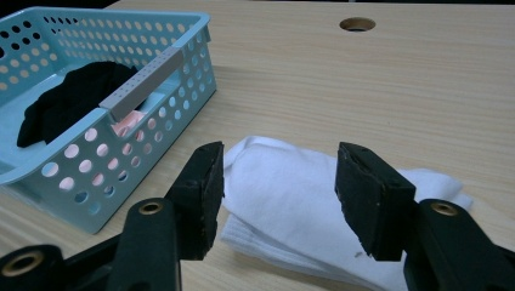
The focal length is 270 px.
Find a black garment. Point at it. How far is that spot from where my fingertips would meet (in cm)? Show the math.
Where the fingertips would meet: pixel (278, 160), depth: about 11.2 cm
Black garment: pixel (67, 102), depth: about 28.6 cm
Ahead = object depth - fingertip depth = 28.6 - 11.2 = 17.4 cm
Right of the fingertips: about -21.6 cm
Down from the fingertips: about -5.3 cm
Distance = sqrt(ahead^2 + right^2 + down^2) = sqrt(17.4^2 + (-21.6)^2 + (-5.3)^2) = 28.2 cm
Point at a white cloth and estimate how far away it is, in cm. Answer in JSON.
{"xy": [287, 227], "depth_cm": 16.2}
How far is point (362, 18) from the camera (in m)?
0.392
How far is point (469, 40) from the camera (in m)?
0.315
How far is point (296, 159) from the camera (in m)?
0.190
